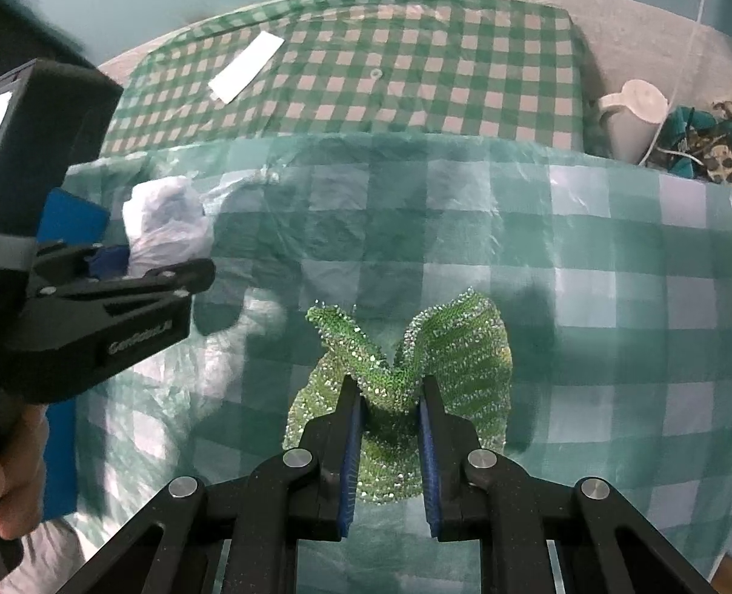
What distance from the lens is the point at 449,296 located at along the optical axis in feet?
0.61

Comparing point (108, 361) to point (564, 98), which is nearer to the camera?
point (108, 361)

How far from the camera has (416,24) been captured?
58.5 centimetres

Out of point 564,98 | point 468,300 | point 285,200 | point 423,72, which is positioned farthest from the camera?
point 423,72

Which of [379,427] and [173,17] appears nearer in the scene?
[379,427]

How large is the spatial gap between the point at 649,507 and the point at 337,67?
0.77 m

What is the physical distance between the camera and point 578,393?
0.16m

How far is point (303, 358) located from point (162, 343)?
91 millimetres

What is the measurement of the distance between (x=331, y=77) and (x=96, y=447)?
68.5 centimetres

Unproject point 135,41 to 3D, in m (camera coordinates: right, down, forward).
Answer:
(-0.703, -0.752, 0.755)

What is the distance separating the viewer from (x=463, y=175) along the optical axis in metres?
0.19

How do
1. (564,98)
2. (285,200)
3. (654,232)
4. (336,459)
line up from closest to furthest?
(336,459)
(654,232)
(285,200)
(564,98)

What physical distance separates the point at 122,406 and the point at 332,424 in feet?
0.79

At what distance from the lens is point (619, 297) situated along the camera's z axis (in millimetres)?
160

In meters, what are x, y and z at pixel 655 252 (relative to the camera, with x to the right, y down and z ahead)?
(0.156, -0.024, 0.156)

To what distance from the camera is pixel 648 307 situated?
0.15m

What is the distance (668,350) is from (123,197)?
40.5 cm

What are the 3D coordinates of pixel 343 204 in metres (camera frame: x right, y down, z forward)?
(-0.013, -0.053, 0.209)

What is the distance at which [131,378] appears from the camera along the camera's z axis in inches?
9.38

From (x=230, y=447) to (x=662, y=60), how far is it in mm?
1028

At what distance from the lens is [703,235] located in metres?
0.15

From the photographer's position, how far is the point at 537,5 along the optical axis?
50.3 cm

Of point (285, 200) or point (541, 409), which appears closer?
point (541, 409)
